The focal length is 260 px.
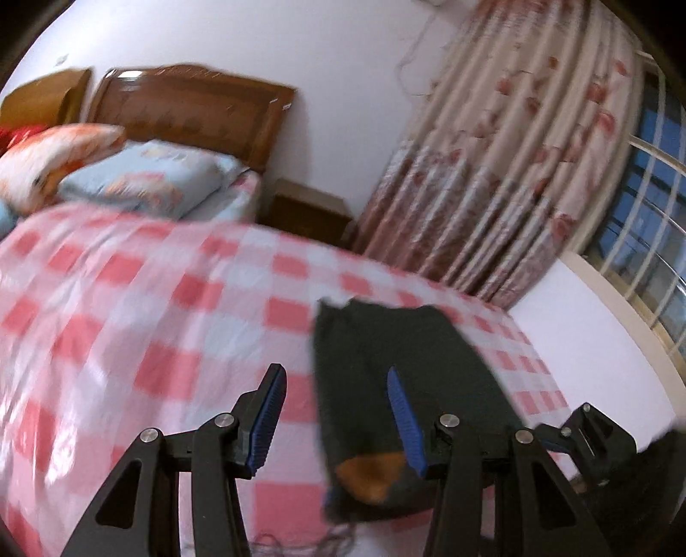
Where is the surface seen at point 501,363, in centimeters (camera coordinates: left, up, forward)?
(-33.3, -13.2, 45.0)

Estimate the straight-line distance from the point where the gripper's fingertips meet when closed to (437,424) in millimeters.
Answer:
66

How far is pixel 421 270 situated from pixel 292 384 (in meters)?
0.94

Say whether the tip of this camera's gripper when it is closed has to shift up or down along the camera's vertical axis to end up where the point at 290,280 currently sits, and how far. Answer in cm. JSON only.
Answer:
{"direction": "up", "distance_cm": 6.0}

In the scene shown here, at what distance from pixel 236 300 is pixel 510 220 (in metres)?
0.75

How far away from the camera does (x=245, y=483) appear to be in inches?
5.93

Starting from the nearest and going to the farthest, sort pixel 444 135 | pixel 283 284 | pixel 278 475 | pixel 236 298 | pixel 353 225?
pixel 278 475 → pixel 236 298 → pixel 283 284 → pixel 444 135 → pixel 353 225

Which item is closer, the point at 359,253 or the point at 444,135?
the point at 444,135

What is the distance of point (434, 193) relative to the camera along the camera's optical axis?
1.11 metres

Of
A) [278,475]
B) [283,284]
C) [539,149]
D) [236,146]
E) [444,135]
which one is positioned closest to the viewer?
[278,475]

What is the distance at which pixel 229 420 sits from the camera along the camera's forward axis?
2.88 inches

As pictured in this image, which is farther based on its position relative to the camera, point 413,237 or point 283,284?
point 413,237

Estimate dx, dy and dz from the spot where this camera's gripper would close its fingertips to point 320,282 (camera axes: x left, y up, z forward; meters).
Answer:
(0.025, 0.059, 0.272)

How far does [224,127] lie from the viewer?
4.116 feet

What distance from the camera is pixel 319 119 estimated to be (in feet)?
4.63

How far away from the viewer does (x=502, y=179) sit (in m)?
0.74

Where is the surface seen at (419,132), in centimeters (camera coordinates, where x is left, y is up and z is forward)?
(-47.3, 96.0, 124.5)

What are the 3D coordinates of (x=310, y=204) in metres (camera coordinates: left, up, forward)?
(0.157, 0.536, 1.427)

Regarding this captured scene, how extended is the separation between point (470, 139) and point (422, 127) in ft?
1.49

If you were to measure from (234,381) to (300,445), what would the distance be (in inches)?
3.22

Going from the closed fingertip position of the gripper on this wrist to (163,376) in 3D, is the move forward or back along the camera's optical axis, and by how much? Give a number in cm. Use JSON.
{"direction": "forward", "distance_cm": 5.5}

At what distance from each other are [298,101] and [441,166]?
999mm

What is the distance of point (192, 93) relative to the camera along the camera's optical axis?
106.9cm

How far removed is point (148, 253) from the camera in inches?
11.10

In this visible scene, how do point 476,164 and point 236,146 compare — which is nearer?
point 476,164

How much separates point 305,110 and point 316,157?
34.3 cm

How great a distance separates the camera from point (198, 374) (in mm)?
205
